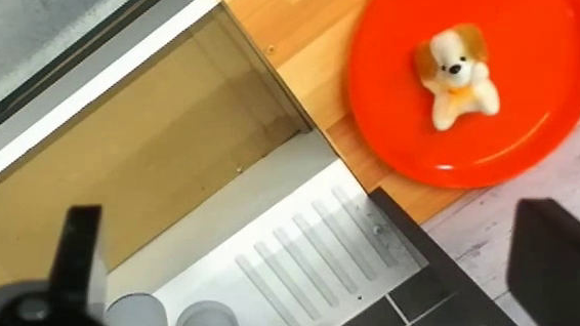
Depth estimate for the spot at (213, 59), please. Answer in inches.
Roughly 24.7 inches from the viewpoint.
Depth estimate for the spot at (577, 32), please. Answer in inches.
Roughly 22.2 inches from the viewpoint.
Depth estimate for the spot at (512, 55), please. Answer in inches.
Roughly 22.1 inches from the viewpoint.
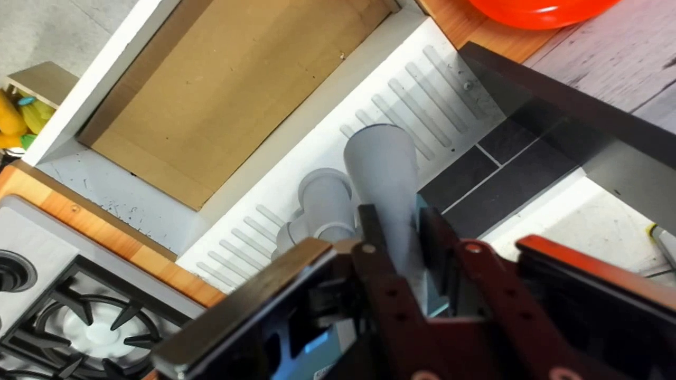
Depth estimate for the spout at pixel (377, 165), please. Answer in inches.
Roughly 7.0 inches from the viewpoint.
Depth estimate for the spot at (585, 76), please. Answer in inches.
Roughly 9.9 inches from the viewpoint.
Depth estimate for the spot at (332, 274), please. Answer in inches.
Roughly 4.8 inches from the viewpoint.
